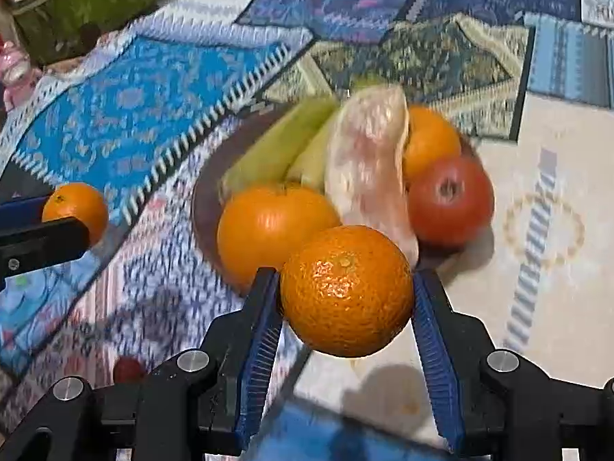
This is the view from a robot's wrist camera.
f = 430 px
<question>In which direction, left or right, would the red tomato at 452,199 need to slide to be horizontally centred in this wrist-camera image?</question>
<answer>Left.</answer>
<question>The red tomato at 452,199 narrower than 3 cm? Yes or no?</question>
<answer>No.</answer>
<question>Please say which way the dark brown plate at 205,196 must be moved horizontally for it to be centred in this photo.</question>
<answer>Right.</answer>
